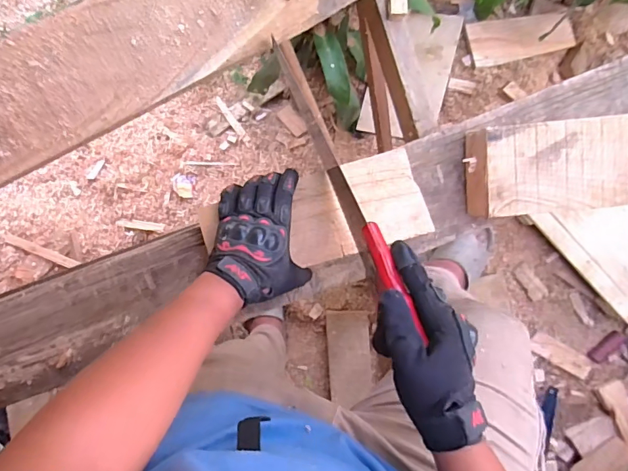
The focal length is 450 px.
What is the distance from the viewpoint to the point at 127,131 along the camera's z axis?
147.8cm

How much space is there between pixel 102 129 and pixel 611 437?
59.28 inches

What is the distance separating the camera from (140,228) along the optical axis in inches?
51.49

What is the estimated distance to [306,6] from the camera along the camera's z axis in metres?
0.646

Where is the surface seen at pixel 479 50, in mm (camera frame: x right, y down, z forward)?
(488, -558, 1390)

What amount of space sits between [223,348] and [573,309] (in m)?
1.049

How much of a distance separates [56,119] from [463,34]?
48.03 inches

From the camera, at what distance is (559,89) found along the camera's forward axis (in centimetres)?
67.5

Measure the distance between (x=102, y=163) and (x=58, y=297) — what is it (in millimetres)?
893

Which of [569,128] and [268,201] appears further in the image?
[569,128]

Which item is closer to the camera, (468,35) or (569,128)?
(569,128)

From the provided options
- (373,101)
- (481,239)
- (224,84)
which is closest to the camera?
(373,101)

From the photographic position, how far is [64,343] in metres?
0.629

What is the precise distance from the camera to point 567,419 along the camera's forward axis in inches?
54.74

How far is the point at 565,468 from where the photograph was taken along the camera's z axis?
1.370 m

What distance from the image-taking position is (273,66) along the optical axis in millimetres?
1422

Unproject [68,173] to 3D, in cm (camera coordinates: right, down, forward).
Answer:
(-81.0, -20.7, 138.6)

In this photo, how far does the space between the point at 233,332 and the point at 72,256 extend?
1.708 feet

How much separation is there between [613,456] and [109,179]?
1621 millimetres

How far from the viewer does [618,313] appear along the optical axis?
1339 millimetres

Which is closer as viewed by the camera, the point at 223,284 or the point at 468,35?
the point at 223,284

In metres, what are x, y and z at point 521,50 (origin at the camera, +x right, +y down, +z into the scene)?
(0.611, -0.557, 1.397)

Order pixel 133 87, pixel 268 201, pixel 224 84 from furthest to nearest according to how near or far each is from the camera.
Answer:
pixel 224 84 → pixel 133 87 → pixel 268 201
